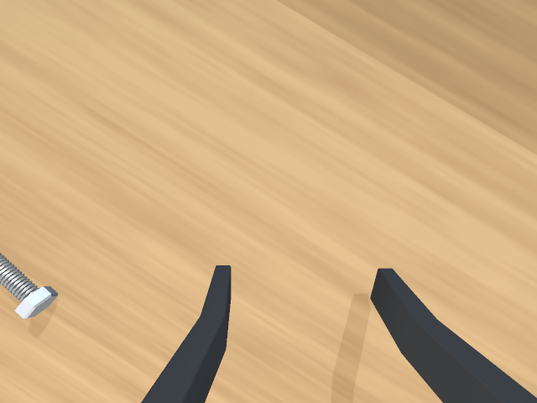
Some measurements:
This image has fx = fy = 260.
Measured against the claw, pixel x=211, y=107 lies left.
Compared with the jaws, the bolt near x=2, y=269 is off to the left.
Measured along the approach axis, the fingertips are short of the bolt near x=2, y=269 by 0.6 in.
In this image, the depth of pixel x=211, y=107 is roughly 5.2 in.
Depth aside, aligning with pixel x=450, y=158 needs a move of 2.8 in right and 2.1 in up.
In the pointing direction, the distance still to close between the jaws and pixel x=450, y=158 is 1.1 in.
